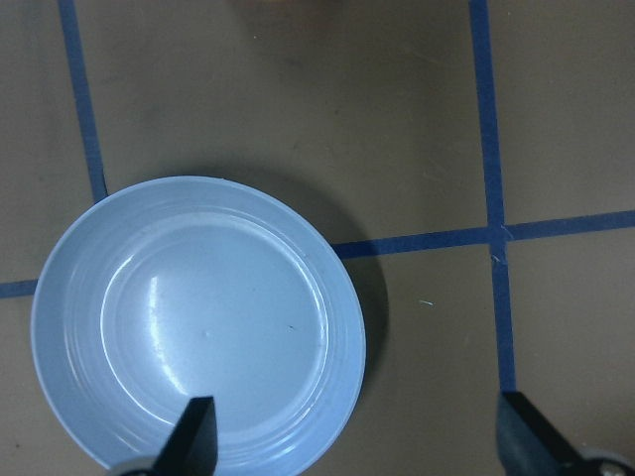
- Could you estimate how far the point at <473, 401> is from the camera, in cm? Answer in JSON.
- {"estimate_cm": 29.1}
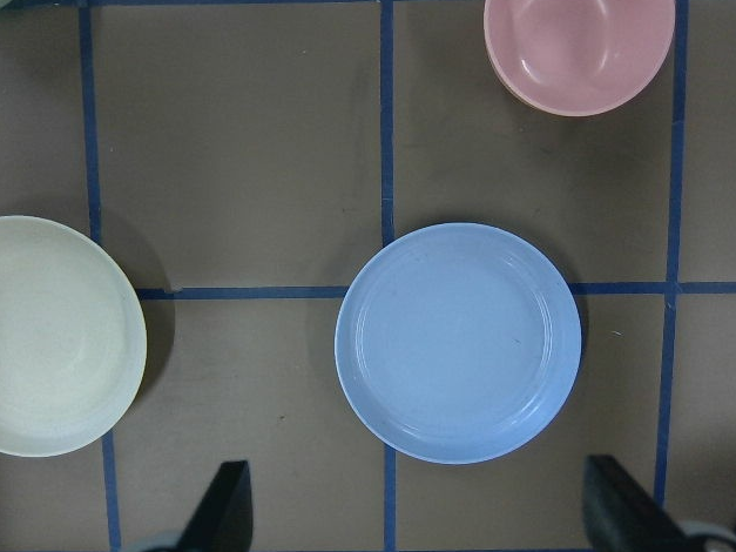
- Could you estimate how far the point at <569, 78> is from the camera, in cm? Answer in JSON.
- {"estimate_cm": 42.9}
